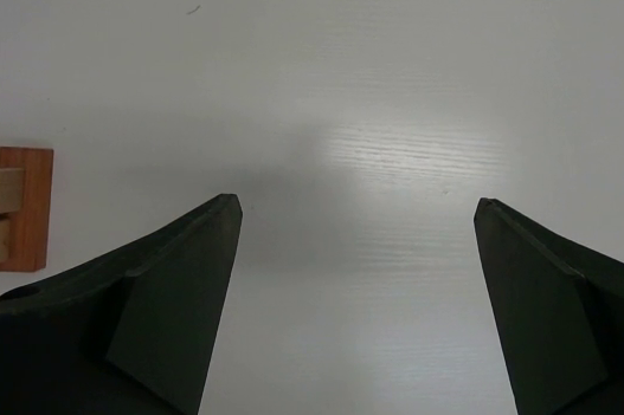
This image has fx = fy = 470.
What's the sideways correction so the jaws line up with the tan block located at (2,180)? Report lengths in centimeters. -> Probably 23.6 centimeters to the left.
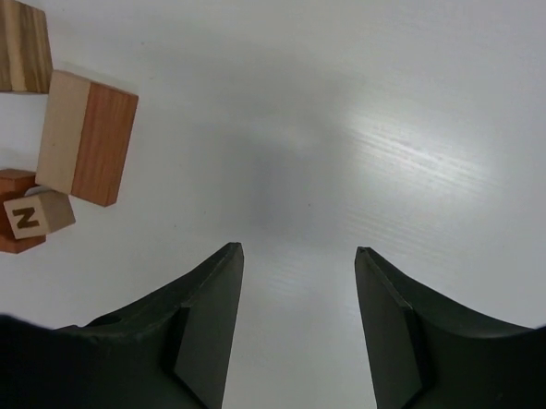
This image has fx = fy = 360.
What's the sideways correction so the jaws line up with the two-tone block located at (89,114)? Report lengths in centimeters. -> Probably 15.4 centimeters to the left.
